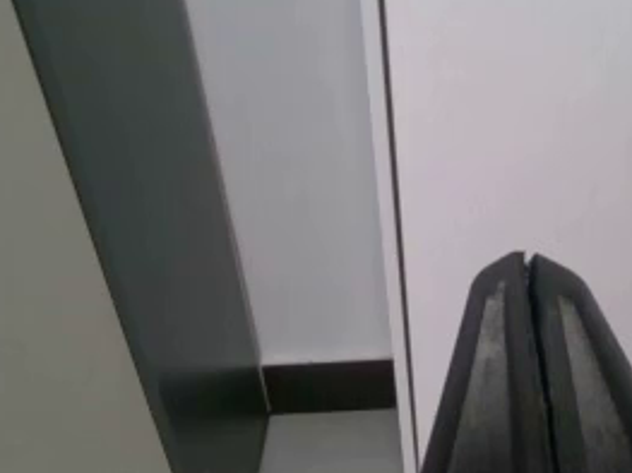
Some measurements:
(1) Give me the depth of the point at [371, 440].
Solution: About 850 mm
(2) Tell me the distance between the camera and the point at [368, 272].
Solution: About 812 mm
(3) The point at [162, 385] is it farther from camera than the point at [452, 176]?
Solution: Yes
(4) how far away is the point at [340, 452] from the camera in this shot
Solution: About 843 mm
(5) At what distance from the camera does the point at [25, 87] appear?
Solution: About 472 mm
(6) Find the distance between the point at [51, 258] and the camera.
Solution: About 527 mm
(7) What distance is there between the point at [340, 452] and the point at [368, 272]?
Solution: About 203 mm
